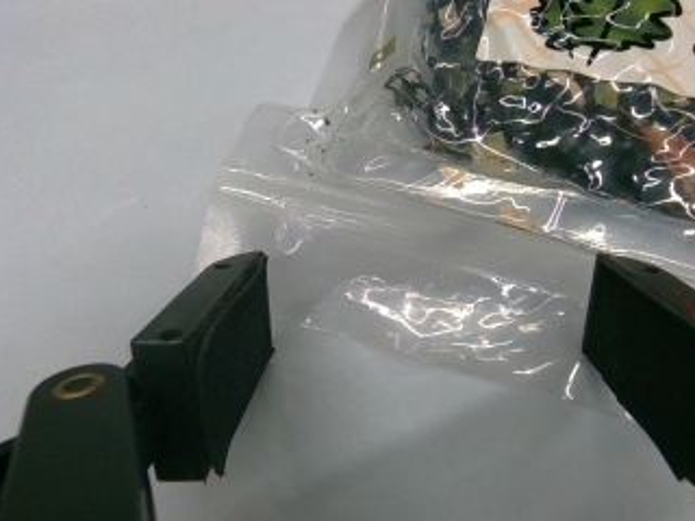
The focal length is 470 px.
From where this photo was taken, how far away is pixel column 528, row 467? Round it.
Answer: Close to 10 centimetres.
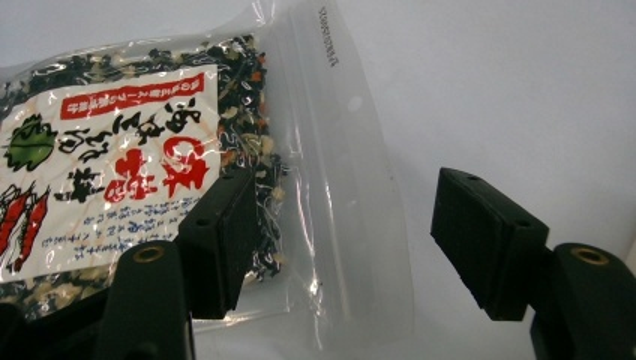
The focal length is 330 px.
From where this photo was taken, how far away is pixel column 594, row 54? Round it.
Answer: Close to 19 centimetres.
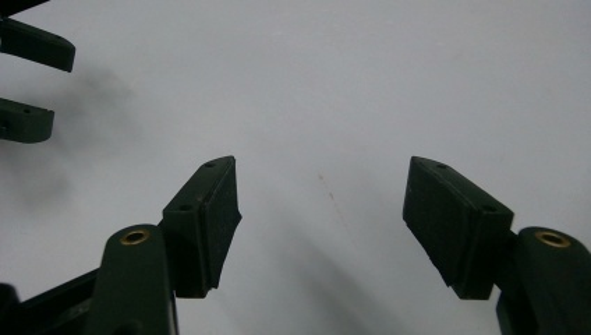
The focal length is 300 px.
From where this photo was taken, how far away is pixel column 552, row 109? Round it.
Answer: Close to 18 centimetres.
